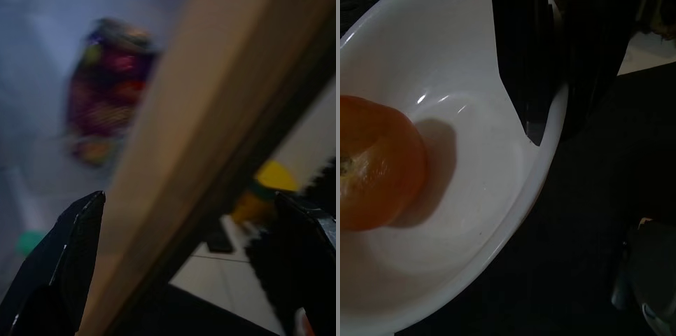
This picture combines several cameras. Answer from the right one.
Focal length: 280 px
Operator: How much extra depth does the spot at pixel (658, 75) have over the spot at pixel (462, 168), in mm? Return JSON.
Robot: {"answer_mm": 397}
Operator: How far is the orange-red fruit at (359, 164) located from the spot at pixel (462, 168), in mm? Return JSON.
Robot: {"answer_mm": 45}
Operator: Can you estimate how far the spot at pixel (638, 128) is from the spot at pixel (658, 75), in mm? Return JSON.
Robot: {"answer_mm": 125}
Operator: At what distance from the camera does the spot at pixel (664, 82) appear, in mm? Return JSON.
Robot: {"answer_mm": 533}
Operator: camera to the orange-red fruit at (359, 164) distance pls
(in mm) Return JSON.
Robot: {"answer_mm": 122}
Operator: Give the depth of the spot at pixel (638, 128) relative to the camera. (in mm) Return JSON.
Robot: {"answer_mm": 516}
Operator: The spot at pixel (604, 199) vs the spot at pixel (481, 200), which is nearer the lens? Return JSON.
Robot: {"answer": "spot at pixel (481, 200)"}
